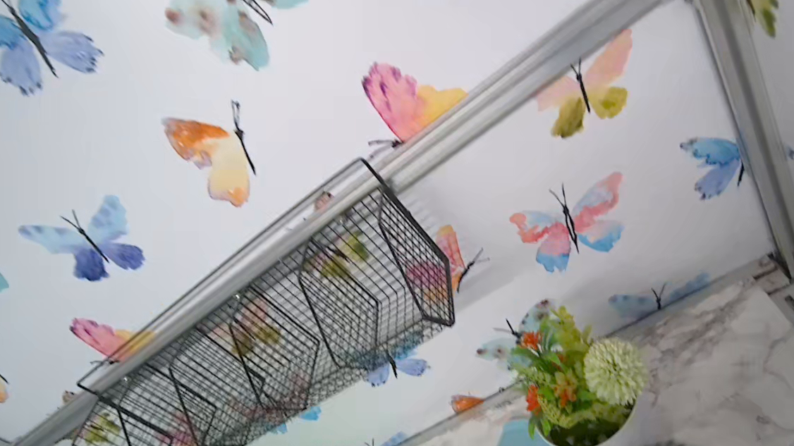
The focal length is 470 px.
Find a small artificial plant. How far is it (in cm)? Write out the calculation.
Position in the image: (584, 378)
Edges: (542, 432), (592, 342)
Span in the image = √((592 - 542)² + (432 - 342)²) = 103 px
Actual span ≈ 10.4 cm
Distance = focal length · actual span / span in the image = 470 · 10.4 / 103 = 47.5 cm
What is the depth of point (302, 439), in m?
0.854
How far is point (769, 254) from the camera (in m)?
0.653
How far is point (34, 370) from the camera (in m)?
0.717
